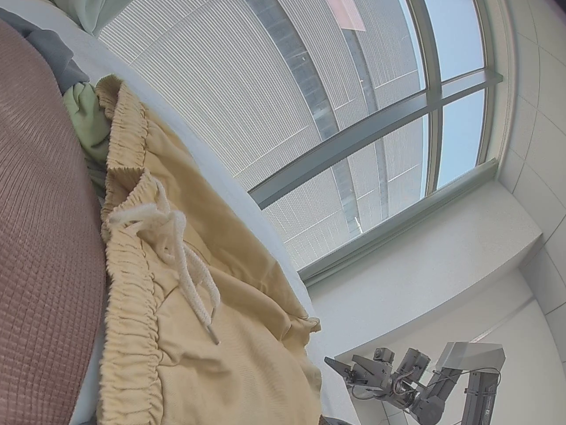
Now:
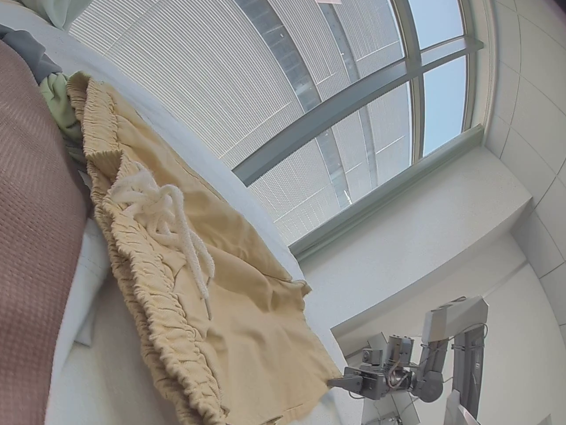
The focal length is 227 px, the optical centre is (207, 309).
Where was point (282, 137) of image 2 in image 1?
[298, 161]
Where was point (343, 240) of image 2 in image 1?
[351, 267]
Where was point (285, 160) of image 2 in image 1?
[299, 185]
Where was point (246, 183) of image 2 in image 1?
[261, 206]
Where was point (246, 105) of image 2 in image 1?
[265, 128]
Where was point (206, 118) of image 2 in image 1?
[225, 138]
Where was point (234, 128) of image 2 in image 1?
[251, 150]
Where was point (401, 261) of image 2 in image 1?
[408, 292]
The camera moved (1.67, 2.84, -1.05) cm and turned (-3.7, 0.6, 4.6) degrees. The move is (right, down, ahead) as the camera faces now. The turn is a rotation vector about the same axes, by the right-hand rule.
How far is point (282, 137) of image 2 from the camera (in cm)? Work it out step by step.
Match in image 1: (298, 161)
Lens distortion: too large to triangulate
Estimated depth ≈ 121.7 cm
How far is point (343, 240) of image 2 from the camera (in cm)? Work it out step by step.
Match in image 1: (351, 267)
Lens distortion: too large to triangulate
Estimated depth ≈ 193.0 cm
